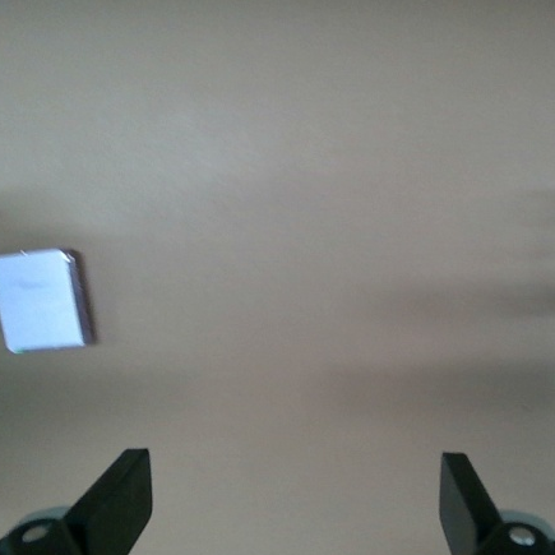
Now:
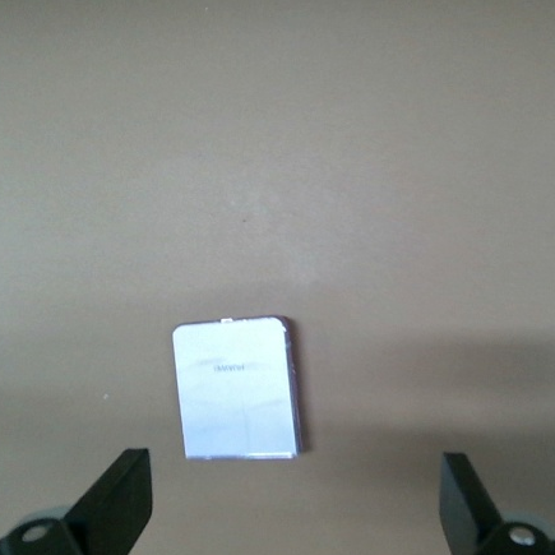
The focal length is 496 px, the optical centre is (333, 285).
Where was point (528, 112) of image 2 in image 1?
[227, 103]
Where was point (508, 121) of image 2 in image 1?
[214, 109]
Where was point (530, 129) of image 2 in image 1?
[229, 115]
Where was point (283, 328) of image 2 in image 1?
[69, 259]
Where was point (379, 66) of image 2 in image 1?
[125, 67]
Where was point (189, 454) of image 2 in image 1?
[9, 347]
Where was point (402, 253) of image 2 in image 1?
[148, 203]
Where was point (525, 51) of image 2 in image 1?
[223, 58]
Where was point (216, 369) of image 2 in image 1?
[22, 287]
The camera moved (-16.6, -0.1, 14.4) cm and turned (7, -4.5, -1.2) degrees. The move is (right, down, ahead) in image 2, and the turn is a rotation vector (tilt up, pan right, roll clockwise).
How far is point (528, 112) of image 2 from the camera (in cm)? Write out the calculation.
Match in image 1: (227, 103)
Lens distortion: small
Without the rotation = (227, 103) rotated by (-7, 4.5, 1.2) degrees = (273, 169)
Parallax in x = 273 - 528 = -255 px
Pixels from centre = 273 - 333 = -60 px
Depth = (focal length * move right - pixels from centre * move ahead) / parallax = (496 * (-16.6) - (-60) * 14.4) / (-255) = (-8233.6 - (-864)) / (-255) = -7369.6 / (-255) = 28.9 cm
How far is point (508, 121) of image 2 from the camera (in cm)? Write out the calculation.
Match in image 1: (214, 109)
Lens distortion: small
Without the rotation = (214, 109) rotated by (-7, 4.5, 1.2) degrees = (261, 175)
Parallax in x = 261 - 508 = -247 px
Pixels from centre = 261 - 333 = -72 px
Depth = (focal length * move right - pixels from centre * move ahead) / parallax = (496 * (-16.6) - (-72) * 14.4) / (-247) = (-8233.6 - (-1036.8)) / (-247) = -7196.8 / (-247) = 29.1 cm
